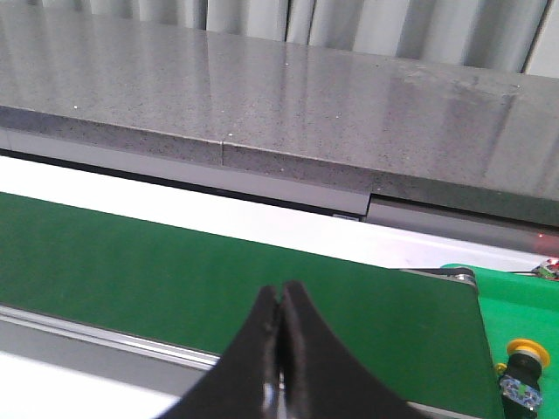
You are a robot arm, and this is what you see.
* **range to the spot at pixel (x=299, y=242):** 594 mm
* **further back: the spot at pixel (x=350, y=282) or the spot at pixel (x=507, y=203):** the spot at pixel (x=507, y=203)
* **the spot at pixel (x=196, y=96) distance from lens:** 758 mm
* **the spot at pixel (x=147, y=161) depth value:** 676 mm
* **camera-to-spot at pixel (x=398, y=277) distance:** 448 mm
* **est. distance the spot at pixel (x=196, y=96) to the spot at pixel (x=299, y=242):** 338 mm
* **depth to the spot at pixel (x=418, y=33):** 1133 mm
